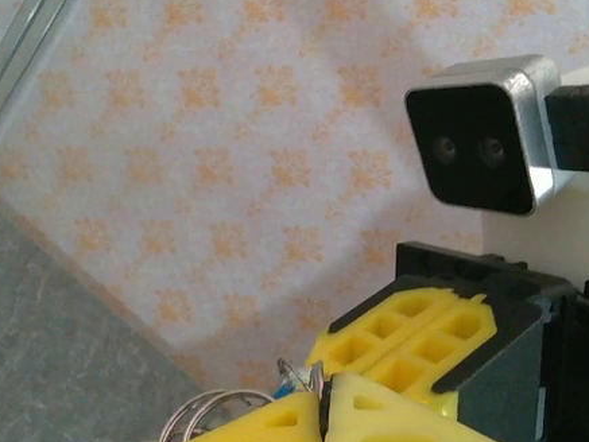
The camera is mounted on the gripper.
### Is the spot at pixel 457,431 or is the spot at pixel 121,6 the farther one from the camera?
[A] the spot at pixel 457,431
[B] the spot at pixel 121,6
B

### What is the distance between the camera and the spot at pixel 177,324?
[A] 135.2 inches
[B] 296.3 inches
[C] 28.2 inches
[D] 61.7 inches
C

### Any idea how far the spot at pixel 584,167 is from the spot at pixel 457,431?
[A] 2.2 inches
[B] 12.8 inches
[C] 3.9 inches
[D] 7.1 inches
C

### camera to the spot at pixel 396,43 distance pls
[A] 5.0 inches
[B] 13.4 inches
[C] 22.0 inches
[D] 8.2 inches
C

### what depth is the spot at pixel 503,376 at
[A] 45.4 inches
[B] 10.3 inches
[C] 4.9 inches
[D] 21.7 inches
C

